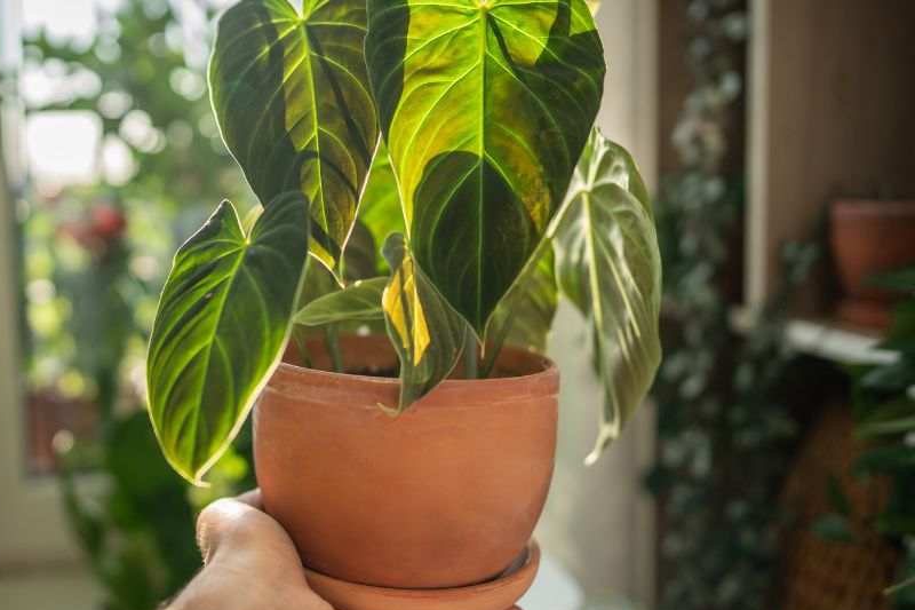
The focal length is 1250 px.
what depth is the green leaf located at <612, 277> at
I'd estimate 531 mm.
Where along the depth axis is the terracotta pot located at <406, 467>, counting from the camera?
Maybe 483 mm.
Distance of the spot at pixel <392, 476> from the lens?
Approximately 484 mm.
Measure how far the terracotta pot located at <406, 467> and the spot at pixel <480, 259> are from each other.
That's roughly 96 mm.
